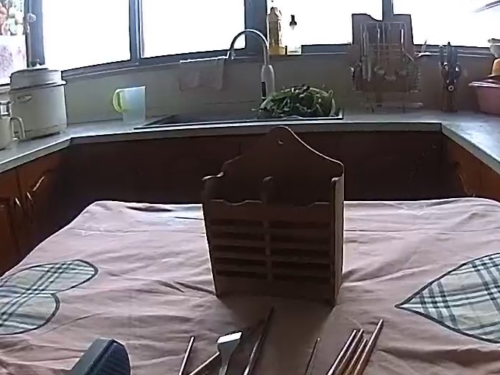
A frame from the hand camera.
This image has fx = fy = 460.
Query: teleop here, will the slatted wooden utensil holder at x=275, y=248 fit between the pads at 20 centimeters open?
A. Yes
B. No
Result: A. Yes
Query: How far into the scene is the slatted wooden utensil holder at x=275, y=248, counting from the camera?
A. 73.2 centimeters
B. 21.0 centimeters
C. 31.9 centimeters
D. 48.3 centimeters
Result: D. 48.3 centimeters
